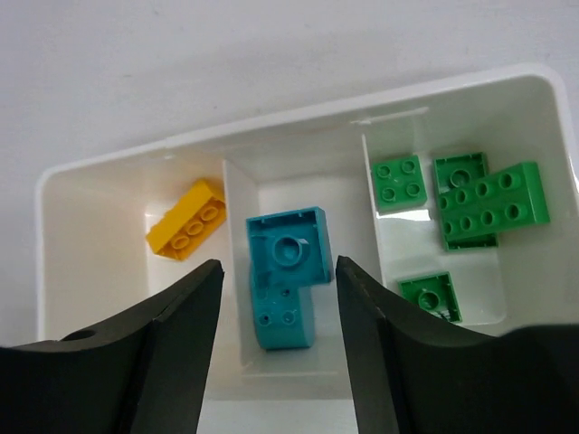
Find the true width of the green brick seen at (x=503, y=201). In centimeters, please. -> around 3.0cm
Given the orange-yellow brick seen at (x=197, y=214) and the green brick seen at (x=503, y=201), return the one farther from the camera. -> the orange-yellow brick
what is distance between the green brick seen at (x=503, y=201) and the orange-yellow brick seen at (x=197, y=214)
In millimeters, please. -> around 197mm
